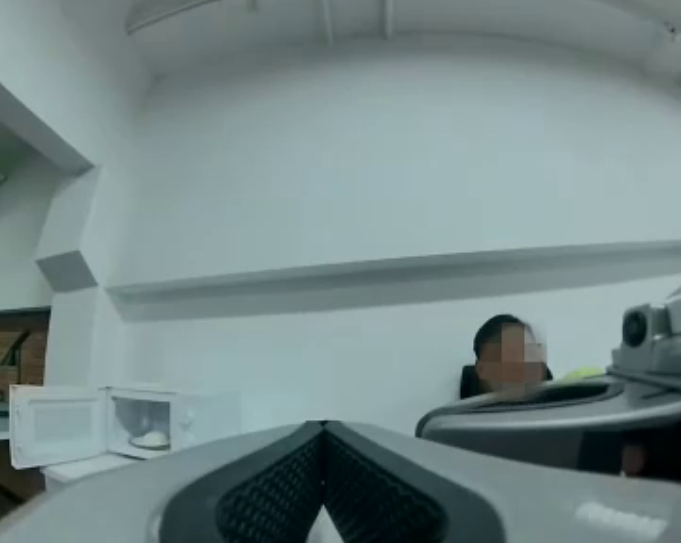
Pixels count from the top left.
Estimate the distance between the camera and the spot at x=266, y=197. I need it in centimeters. A rough figure will do. Just the number.
Answer: 127
Report the depth value at the microwave near x=134, y=421. I need it in centimeters. A rough figure will do. Just the number.
Answer: 93
Please report the distance between the lens and the spot at x=136, y=230. I need it in centimeters. A rough figure will do. Just the number.
Answer: 129
